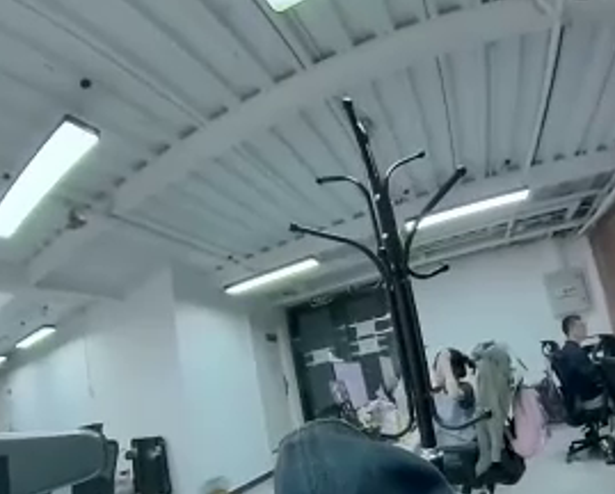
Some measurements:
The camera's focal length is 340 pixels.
pixel (225,264) distance from lens - 4.6 metres
pixel (403,115)-to-pixel (469,163) depth gap - 0.6 metres
more remote of pixel (218,383) and pixel (115,174) - pixel (218,383)
depth at pixel (92,257) - 3.6 metres
pixel (115,174) to pixel (403,115) straight line - 2.1 metres
